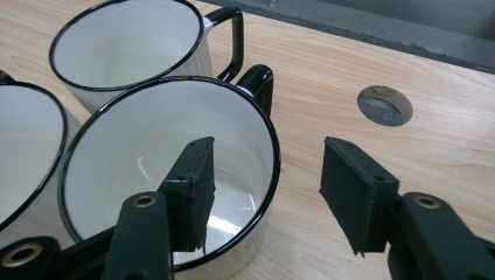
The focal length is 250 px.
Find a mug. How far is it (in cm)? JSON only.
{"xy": [133, 42], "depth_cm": 17.5}
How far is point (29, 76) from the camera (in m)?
0.267
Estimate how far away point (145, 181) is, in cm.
13.9
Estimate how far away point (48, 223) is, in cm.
10.2
